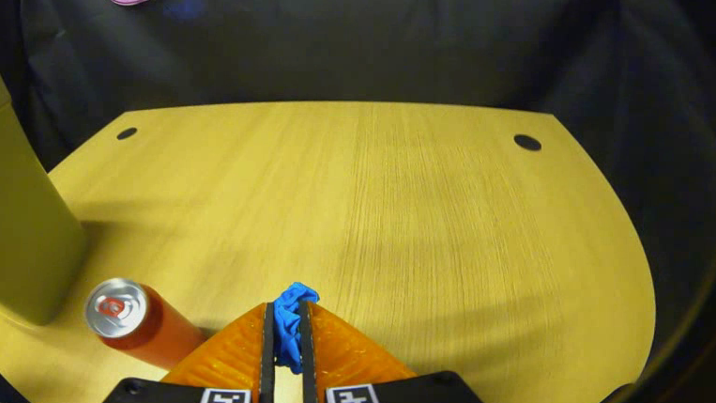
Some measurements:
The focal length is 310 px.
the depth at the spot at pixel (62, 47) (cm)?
The spot at pixel (62, 47) sits about 46.0cm away.

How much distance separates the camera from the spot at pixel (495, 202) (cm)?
About 36.4cm from the camera.

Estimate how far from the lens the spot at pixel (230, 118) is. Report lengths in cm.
Roughly 55.8cm.

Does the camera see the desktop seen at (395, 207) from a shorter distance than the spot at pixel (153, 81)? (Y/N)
Y

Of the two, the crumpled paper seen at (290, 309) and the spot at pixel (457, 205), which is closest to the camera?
Going with the crumpled paper seen at (290, 309).

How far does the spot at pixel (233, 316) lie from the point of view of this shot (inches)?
Looks like 9.3in.

